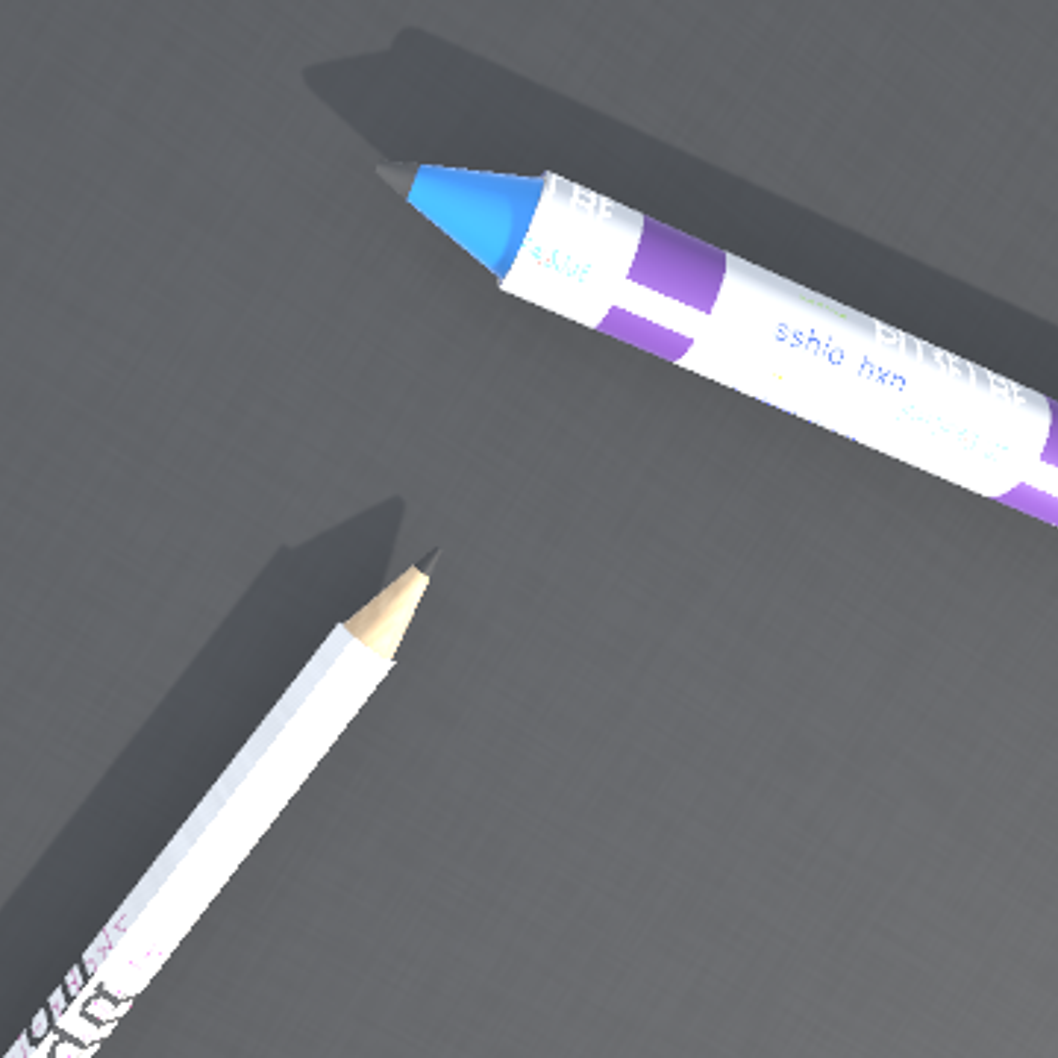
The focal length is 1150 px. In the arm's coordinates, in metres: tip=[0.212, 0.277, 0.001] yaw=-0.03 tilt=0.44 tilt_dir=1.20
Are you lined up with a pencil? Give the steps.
Pencil: pixel (224, 827)
Spot straight below the gripper: (430, 617)
Offset right in the image ≈ -0.028 m
Offset up in the image ≈ -0.025 m
Image right, in the arm's axes = (cos(yaw), sin(yaw)) = (cos(-0.03), sin(-0.03)) = (1.000, -0.030)
Image up, in the arm's axes = (-sin(yaw), cos(yaw)) = (0.030, 1.000)
Move = offset right × image right + offset up × image up = -0.028 × (1.000, -0.030) + (-0.025) × (0.030, 1.000) = (-0.029, -0.024) m
Goal = tip + move = (0.212, 0.277) + (-0.029, -0.024) = (0.183, 0.253) m
Length of the move = √((-0.029)² + (-0.024)²) = 0.038 m
Lined up (within 0.02 m)? 0.038 ≥ 0.02, so no
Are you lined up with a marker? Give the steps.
Marker: pixel (809, 354)
Spot straight below the gripper: (430, 617)
Offset right in the image ≈ 0.049 m
Offset up in the image ≈ 0.036 m
Image right, in the arm's axes = (cos(yaw), sin(yaw)) = (cos(-0.03), sin(-0.03)) = (1.000, -0.030)
Image up, in the arm's axes = (-sin(yaw), cos(yaw)) = (0.030, 1.000)
Move = offset right × image right + offset up × image up = 0.049 × (1.000, -0.030) + 0.036 × (0.030, 1.000) = (0.050, 0.035) m
Goal = tip + move = (0.212, 0.277) + (0.050, 0.035) = (0.262, 0.312) m
Length of the move = √(0.050² + 0.035²) = 0.061 m
Lined up (within 0.02 m)? 0.061 ≥ 0.02, so no
